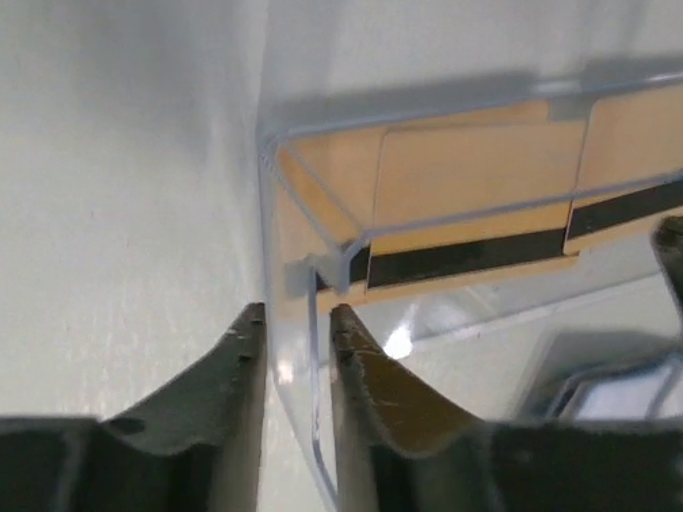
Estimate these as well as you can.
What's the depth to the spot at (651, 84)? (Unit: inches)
From the lens, the spot at (651, 84) is about 8.0 inches away.
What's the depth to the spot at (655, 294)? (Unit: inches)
From the lens, the spot at (655, 294) is about 10.4 inches away.
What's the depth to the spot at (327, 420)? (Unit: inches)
From the lens, the spot at (327, 420) is about 8.7 inches away.
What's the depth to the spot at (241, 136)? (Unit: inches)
From the lens, the spot at (241, 136) is about 6.0 inches away.
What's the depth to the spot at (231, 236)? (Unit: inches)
From the lens, the spot at (231, 236) is about 6.5 inches away.
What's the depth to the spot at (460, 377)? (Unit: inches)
From the lens, the spot at (460, 377) is about 9.4 inches away.
